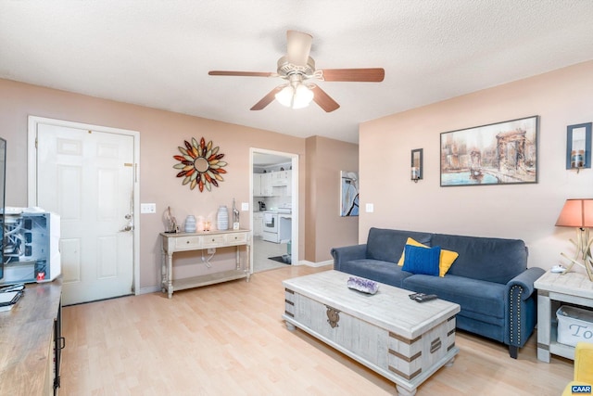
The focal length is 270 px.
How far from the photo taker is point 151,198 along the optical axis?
11.6ft

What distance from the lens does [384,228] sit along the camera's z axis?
3.86 m

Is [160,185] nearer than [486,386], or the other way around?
[486,386]

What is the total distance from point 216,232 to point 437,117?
327cm

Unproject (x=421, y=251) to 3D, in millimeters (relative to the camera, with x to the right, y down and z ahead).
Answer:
(1346, 580, 2902)

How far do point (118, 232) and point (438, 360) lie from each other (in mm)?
3600

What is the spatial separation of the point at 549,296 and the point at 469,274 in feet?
2.37

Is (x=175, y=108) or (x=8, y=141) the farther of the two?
(x=175, y=108)

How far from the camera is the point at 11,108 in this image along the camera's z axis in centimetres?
274

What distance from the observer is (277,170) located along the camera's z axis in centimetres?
842

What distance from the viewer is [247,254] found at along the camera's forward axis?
4.06m

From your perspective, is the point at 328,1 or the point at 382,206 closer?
the point at 328,1

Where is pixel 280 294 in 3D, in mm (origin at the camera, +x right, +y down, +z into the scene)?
(-212, 1257, 3506)

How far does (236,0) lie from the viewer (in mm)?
1671

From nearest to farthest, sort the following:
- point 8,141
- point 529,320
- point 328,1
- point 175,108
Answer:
point 328,1
point 529,320
point 8,141
point 175,108

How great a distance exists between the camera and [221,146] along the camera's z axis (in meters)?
4.15

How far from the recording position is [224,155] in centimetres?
417

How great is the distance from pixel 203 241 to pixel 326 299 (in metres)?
2.11

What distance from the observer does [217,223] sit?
4.06m

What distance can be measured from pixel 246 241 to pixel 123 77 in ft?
8.22

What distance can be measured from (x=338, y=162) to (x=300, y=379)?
4.09m

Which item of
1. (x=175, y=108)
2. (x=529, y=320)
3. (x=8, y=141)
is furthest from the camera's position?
(x=175, y=108)

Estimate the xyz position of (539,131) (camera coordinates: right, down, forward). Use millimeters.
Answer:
(2354, -646, 2602)
